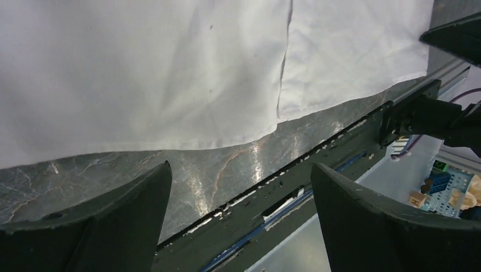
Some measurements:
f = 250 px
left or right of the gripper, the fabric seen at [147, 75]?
Easy: left.
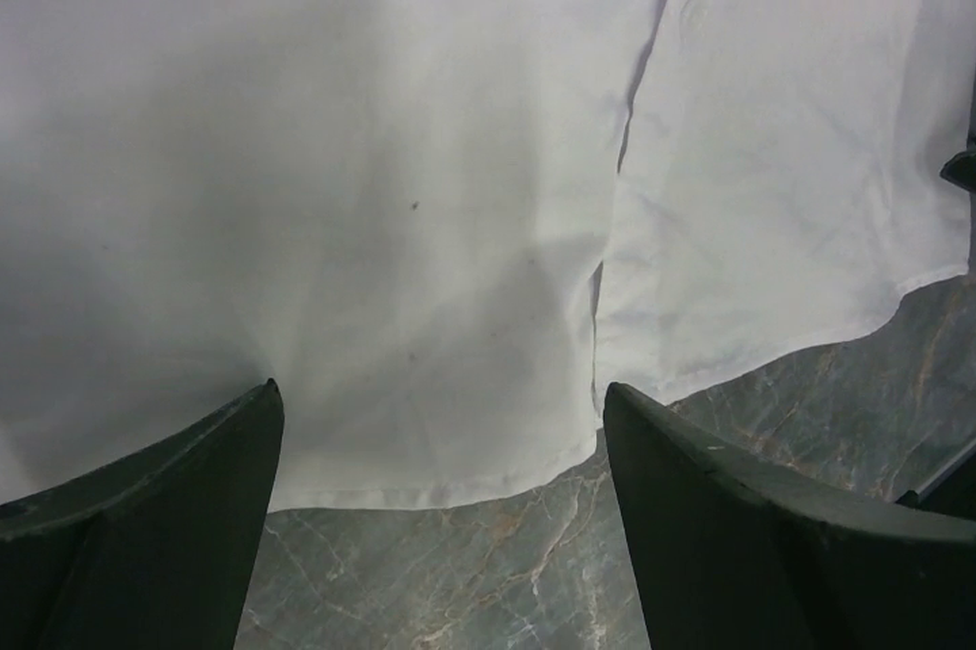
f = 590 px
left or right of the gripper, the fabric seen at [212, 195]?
Easy: left.
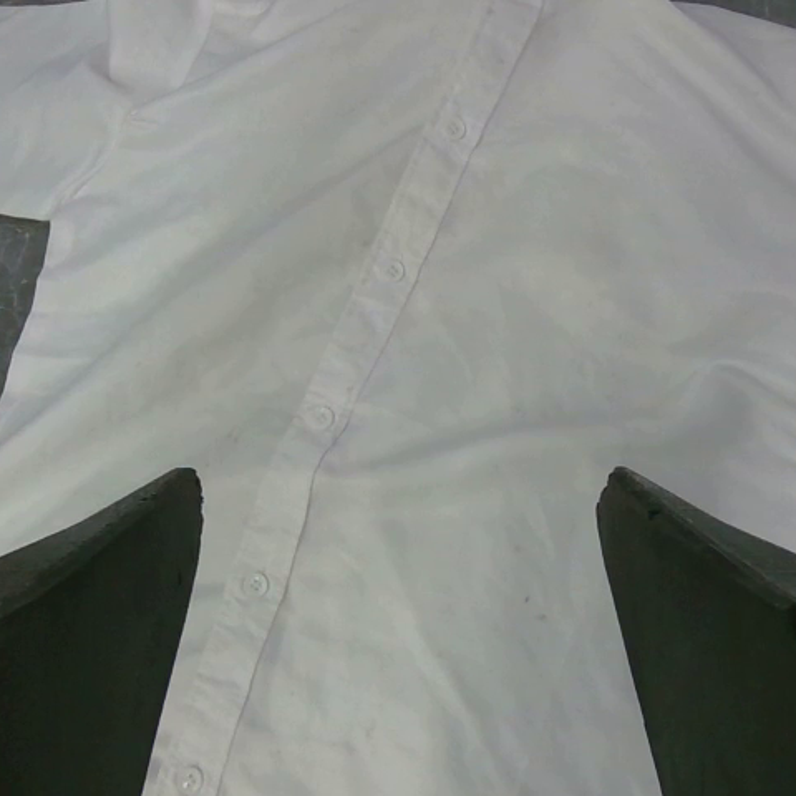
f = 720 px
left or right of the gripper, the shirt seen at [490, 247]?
Easy: right.
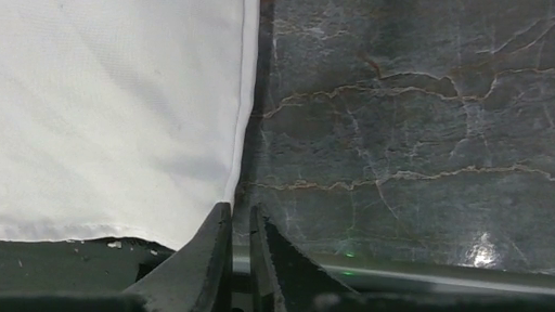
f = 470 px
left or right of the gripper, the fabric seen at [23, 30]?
Easy: left.
